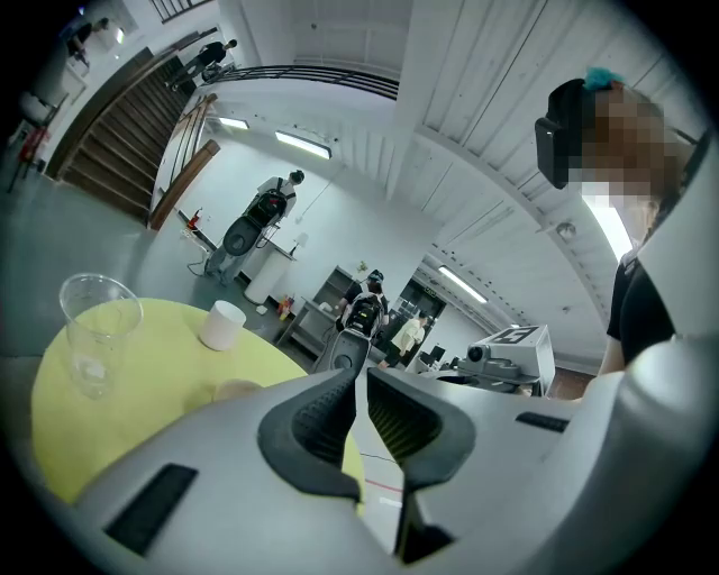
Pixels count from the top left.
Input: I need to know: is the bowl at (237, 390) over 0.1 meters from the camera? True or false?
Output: True.
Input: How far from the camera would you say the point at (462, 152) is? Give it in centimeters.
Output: 119.7 centimeters.
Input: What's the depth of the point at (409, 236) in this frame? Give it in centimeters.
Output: 242.4 centimeters.
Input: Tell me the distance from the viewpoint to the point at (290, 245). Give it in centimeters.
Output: 220.9 centimeters.
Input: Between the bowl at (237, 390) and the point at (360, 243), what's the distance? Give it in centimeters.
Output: 230.8 centimeters.
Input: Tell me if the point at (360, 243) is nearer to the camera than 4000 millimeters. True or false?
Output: True.
